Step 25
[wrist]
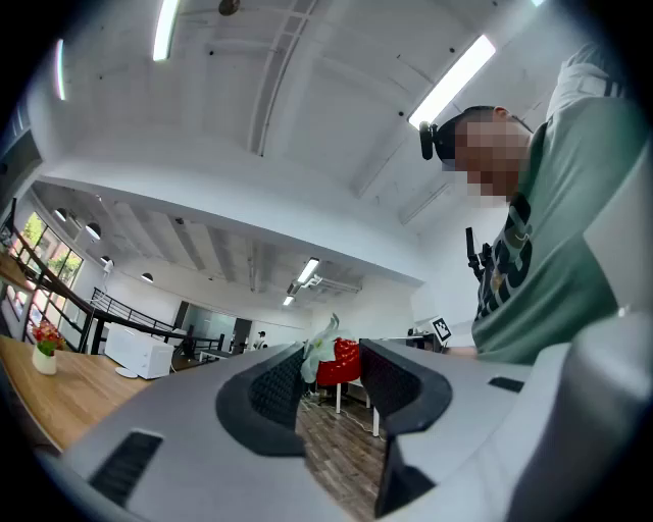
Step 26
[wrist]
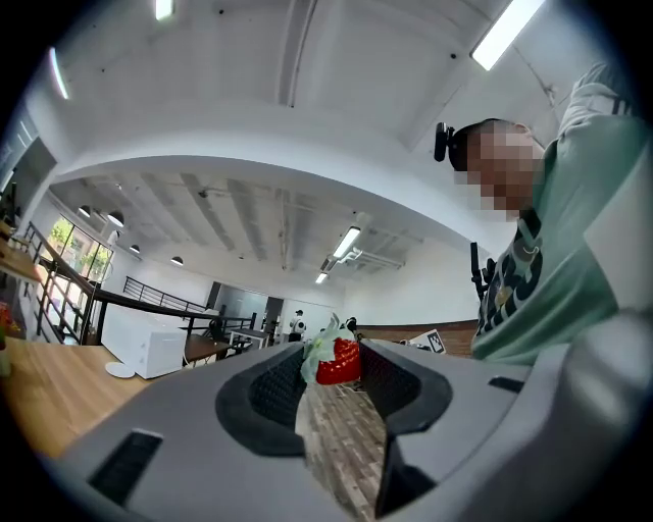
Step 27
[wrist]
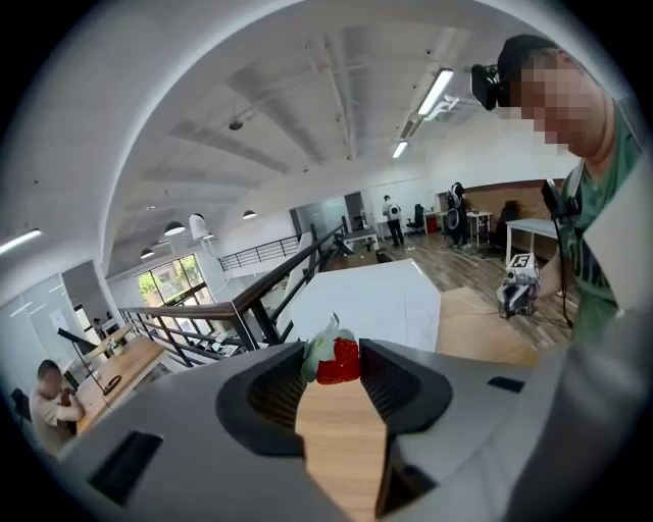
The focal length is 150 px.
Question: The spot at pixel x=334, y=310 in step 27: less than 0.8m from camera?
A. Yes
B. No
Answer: A

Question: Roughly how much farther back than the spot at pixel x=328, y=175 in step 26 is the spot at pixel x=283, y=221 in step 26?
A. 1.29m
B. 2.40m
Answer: B

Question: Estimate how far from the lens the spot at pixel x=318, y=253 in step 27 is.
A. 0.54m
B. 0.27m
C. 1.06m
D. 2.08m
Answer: D

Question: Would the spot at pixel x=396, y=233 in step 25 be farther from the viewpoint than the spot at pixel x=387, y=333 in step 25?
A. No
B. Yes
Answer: A

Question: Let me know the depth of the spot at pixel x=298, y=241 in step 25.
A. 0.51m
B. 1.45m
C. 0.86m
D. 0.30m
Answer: B

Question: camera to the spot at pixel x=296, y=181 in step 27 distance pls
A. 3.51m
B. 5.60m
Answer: B

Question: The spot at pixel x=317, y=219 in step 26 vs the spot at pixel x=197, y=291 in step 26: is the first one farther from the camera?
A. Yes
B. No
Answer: B

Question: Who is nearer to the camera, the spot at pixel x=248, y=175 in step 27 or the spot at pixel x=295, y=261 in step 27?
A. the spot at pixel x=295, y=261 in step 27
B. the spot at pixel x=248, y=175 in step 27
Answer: A

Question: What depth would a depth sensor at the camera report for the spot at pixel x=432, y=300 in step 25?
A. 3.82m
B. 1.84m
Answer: B

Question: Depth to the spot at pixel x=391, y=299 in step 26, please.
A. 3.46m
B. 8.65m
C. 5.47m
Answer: A

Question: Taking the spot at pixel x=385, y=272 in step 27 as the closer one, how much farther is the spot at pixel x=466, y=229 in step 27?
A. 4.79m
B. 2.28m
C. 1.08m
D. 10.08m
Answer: B

